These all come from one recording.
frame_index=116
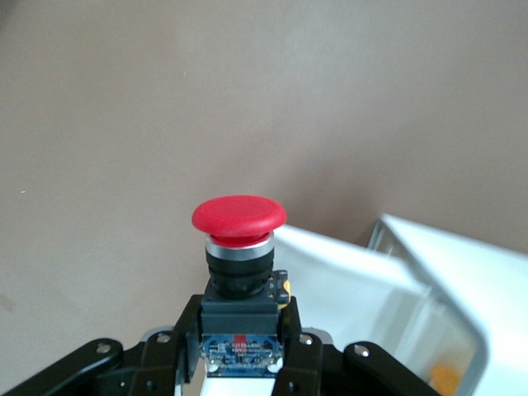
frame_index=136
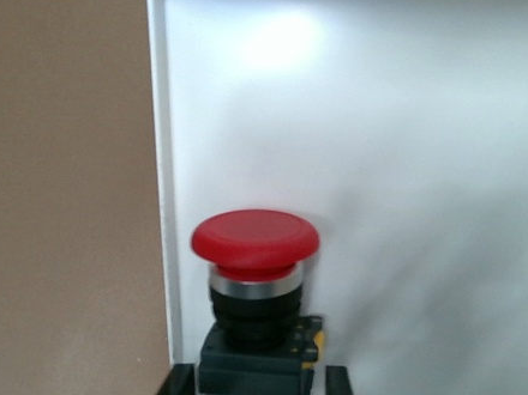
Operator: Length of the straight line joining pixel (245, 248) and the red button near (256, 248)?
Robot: 3 mm
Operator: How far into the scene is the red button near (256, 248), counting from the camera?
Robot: 133 mm
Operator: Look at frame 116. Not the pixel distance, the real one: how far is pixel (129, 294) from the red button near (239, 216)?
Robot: 483 mm
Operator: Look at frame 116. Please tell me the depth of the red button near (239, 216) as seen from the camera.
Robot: 129 mm
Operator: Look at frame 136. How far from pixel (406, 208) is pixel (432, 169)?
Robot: 16 mm
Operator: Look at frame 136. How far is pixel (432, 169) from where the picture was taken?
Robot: 152 mm
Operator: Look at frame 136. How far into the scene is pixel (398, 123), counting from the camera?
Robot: 151 mm
